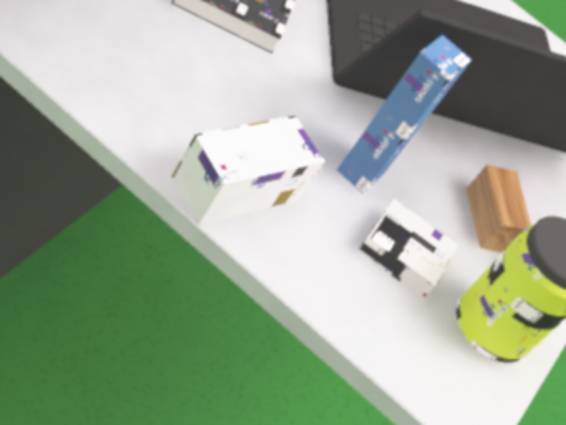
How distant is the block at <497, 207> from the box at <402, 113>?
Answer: about 0.17 m
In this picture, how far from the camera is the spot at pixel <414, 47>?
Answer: about 1.25 m
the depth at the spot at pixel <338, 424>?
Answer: about 2.15 m
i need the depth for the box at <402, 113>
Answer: about 1.20 m
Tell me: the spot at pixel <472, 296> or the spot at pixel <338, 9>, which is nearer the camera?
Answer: the spot at pixel <472, 296>
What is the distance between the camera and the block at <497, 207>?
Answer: about 1.29 m
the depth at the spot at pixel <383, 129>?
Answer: about 1.22 m
